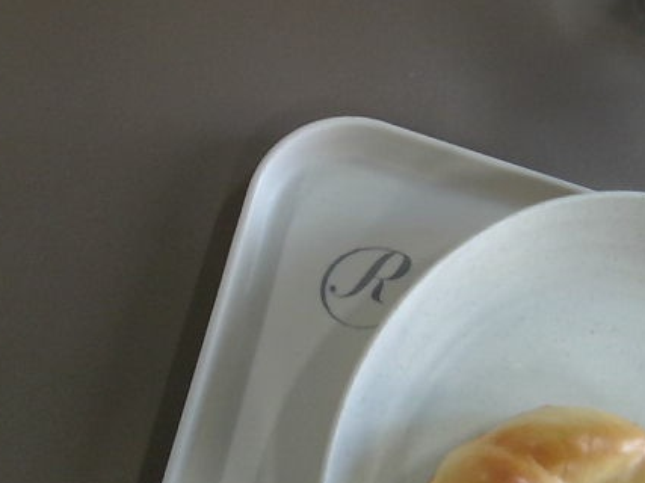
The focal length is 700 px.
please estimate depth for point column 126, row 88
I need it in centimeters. 22.0
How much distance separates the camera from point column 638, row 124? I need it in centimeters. 25.5
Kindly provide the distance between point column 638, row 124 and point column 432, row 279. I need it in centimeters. 11.7
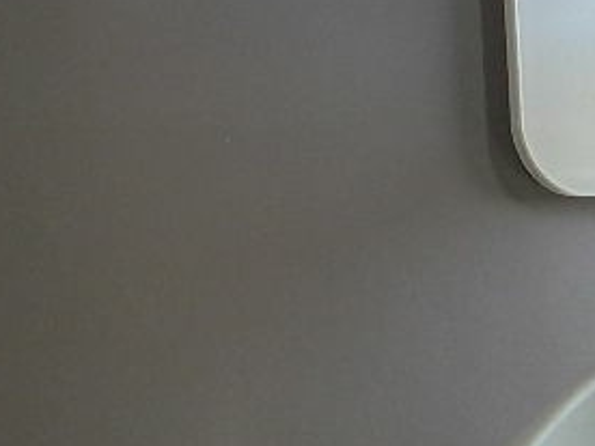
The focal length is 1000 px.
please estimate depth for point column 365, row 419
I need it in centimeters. 42.8
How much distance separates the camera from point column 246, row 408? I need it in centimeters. 40.4
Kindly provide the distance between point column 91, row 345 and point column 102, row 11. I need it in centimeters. 13.1
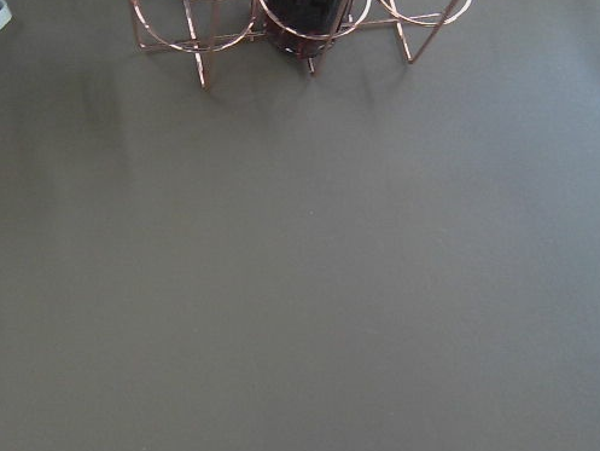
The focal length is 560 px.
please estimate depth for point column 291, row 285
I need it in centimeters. 42.1
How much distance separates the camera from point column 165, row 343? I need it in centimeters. 39.3
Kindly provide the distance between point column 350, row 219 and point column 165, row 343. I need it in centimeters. 16.8
